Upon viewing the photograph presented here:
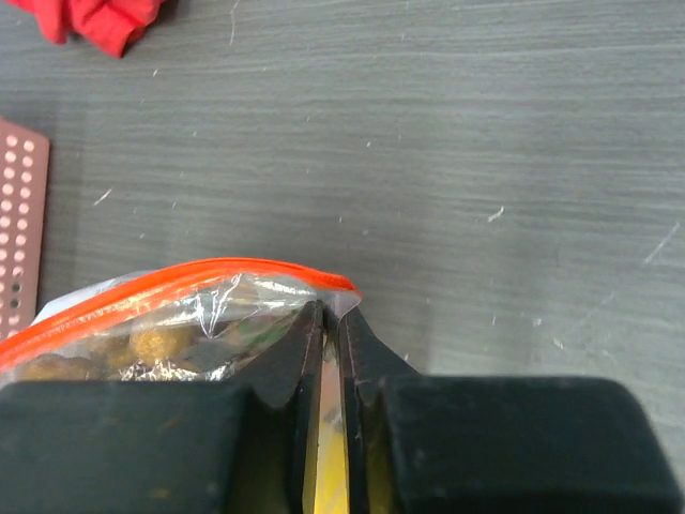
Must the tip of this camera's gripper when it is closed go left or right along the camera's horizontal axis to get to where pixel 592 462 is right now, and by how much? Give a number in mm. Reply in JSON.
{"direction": "right", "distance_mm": 21}

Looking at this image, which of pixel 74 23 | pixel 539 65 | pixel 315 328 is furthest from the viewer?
pixel 74 23

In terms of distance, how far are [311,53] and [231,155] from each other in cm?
10.2

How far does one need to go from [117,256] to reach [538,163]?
0.351 metres

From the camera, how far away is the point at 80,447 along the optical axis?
32mm

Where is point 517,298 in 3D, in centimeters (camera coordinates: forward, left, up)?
(26.6, -11.5, -2.3)

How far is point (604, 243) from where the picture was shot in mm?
251

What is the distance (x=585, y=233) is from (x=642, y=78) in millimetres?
97

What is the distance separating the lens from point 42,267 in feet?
1.349

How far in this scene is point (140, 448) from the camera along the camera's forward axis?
32 millimetres

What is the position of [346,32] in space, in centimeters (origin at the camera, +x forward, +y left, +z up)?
(31.4, -0.7, 17.3)

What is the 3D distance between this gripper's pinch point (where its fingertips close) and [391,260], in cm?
15.2

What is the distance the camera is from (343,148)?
311 mm

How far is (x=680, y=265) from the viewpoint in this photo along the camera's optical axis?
0.238m

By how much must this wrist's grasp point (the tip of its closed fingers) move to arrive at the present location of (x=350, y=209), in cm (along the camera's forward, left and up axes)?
(15.7, -1.2, 5.6)

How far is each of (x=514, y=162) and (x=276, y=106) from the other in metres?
0.183

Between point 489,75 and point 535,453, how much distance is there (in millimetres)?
296

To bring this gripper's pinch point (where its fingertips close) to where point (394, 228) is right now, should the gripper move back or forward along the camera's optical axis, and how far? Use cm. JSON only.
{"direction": "forward", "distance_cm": 14.6}

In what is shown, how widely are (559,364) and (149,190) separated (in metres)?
0.347

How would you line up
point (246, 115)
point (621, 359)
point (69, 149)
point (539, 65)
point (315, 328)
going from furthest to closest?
point (69, 149), point (246, 115), point (539, 65), point (621, 359), point (315, 328)

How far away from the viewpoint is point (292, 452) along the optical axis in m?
0.069

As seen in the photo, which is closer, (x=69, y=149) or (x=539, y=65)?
(x=539, y=65)

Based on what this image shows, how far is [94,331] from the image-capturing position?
0.172 m

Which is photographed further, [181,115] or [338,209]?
[181,115]

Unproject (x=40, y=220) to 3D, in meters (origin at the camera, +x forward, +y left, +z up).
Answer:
(0.406, 0.289, 0.041)

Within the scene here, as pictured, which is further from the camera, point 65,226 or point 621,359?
point 65,226

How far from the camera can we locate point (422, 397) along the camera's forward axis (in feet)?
0.115
